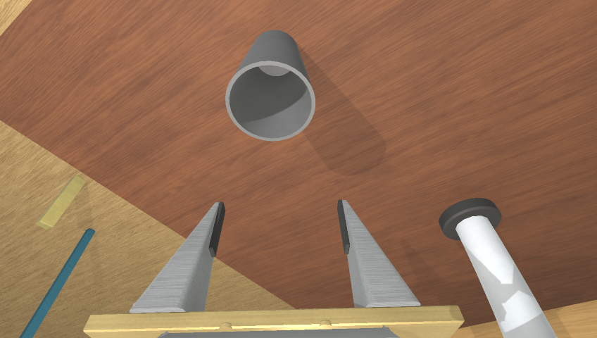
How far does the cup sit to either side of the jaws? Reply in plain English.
Approximately 0.6 inches to the left.
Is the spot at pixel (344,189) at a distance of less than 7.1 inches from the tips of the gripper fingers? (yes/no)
no
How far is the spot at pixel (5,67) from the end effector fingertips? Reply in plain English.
Roughly 13.9 inches.
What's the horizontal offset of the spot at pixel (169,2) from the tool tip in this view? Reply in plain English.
I'd say 4.1 inches to the left.
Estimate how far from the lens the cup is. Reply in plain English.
Estimated at 11.6 inches.
